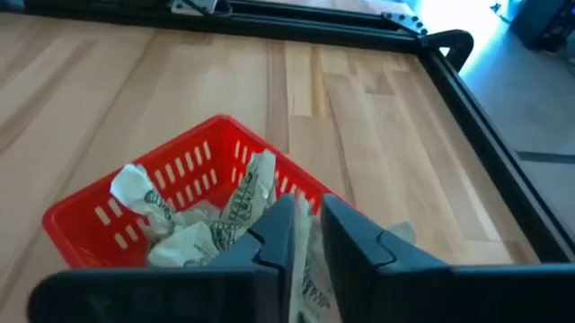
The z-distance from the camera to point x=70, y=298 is 3.5 cm.
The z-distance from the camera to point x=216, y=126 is 19.0 cm.
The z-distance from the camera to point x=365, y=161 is 25.9 cm.
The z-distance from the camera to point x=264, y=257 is 6.2 cm.
